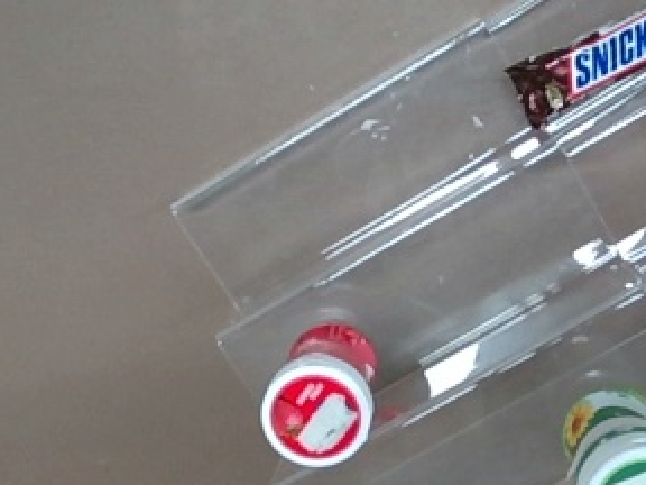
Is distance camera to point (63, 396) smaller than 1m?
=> yes
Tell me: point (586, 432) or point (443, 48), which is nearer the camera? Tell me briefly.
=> Point (586, 432), I think.
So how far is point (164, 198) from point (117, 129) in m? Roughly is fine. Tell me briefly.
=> It's about 0.05m.
